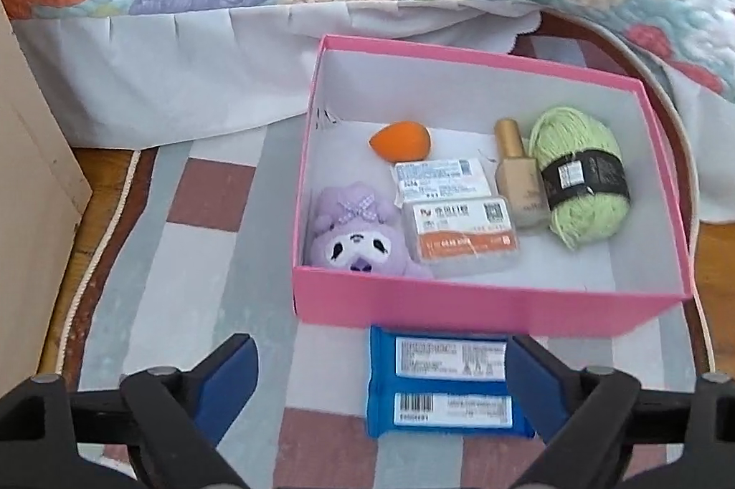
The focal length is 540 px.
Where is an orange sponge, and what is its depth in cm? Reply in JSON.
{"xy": [401, 139], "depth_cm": 46.0}
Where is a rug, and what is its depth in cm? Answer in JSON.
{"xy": [221, 235], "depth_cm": 43.7}
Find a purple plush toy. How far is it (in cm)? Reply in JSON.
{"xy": [352, 239], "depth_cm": 40.5}
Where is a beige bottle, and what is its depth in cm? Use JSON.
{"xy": [518, 174], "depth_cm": 45.5}
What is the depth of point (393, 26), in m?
0.47
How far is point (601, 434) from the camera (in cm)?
7.2
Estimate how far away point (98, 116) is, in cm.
42.4
